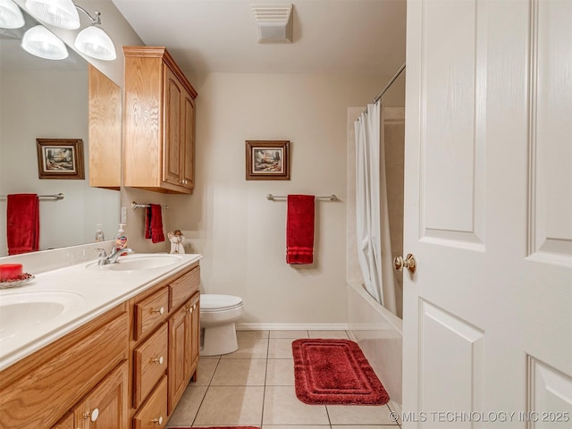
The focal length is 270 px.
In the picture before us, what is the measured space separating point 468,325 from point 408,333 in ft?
1.01

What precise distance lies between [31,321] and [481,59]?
1412 millimetres

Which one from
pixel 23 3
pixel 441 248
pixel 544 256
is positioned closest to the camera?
pixel 544 256

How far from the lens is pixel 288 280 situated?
103 inches

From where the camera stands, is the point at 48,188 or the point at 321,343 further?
the point at 321,343

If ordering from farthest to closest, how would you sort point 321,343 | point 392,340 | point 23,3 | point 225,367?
point 321,343, point 225,367, point 392,340, point 23,3

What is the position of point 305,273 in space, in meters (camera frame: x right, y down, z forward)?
(0.19, 0.58, 2.62)

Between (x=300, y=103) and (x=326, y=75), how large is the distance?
1.20 feet

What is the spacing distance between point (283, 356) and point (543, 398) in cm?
187

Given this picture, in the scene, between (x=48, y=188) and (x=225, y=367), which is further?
(x=225, y=367)

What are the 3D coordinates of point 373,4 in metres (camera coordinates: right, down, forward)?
(0.56, -1.36, 1.74)

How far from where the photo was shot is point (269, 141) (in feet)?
8.40

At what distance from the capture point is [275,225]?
2607mm

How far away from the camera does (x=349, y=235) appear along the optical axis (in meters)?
2.60

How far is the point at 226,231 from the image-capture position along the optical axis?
2.60 metres

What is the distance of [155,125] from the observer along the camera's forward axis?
6.13 feet

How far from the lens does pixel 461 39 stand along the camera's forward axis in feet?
2.25

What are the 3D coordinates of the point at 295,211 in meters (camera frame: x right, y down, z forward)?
(0.09, -0.03, 2.51)

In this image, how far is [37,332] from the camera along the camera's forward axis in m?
0.60

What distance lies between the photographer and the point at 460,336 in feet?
2.20

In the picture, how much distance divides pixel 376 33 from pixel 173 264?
7.03 ft

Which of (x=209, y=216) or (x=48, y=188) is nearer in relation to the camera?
(x=48, y=188)

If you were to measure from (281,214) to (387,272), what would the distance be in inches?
42.7
